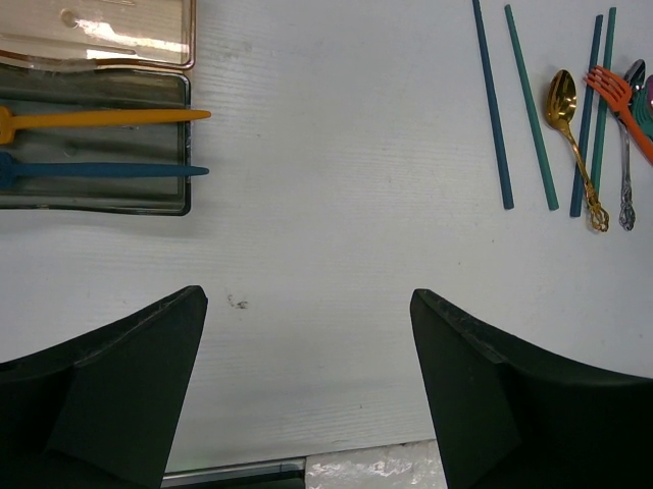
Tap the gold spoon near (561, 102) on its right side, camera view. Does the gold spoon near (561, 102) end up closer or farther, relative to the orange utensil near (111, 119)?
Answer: closer
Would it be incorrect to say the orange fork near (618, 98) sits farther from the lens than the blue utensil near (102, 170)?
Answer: no
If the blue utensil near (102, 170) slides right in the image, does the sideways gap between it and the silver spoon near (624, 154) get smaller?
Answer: yes
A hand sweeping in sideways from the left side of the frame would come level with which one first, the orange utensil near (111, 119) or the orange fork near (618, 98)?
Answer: the orange utensil
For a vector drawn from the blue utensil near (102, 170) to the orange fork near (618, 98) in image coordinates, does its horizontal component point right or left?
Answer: right
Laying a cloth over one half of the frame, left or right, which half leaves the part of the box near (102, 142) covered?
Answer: left
